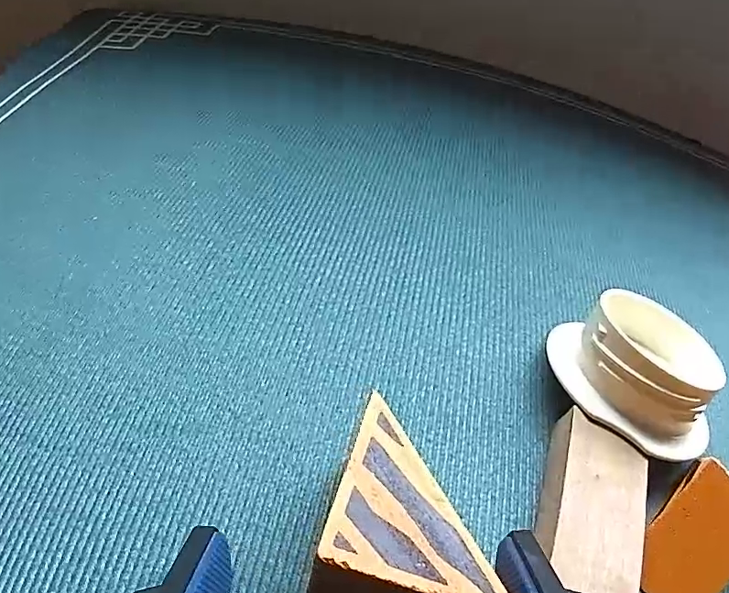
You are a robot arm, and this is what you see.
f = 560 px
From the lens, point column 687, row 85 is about 377 millimeters away.
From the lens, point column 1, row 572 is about 102 millimeters away.
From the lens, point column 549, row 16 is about 365 millimeters away.
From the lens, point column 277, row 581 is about 116 millimeters away.
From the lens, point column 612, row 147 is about 338 millimeters away.
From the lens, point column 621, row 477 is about 137 millimeters away.
